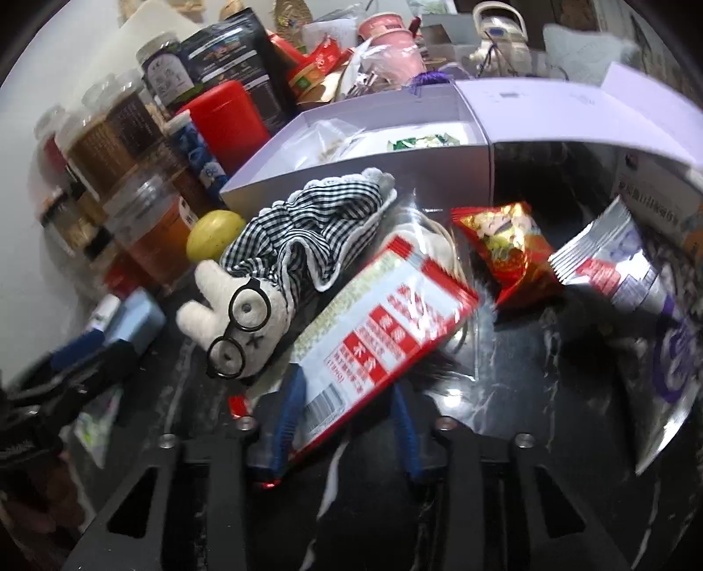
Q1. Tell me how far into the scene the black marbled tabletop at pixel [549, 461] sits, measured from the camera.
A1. Looks like 5.1 cm.

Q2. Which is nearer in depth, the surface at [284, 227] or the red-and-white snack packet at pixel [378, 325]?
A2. The closer one is the red-and-white snack packet at pixel [378, 325].

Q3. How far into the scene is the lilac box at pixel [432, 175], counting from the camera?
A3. Around 15.7 cm.

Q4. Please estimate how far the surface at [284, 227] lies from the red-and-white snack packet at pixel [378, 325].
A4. Close to 7.1 cm.

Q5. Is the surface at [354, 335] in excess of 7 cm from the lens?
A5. yes

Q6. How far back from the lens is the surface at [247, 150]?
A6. I'd say 27.1 cm.

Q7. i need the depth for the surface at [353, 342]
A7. That's 11.8 cm.

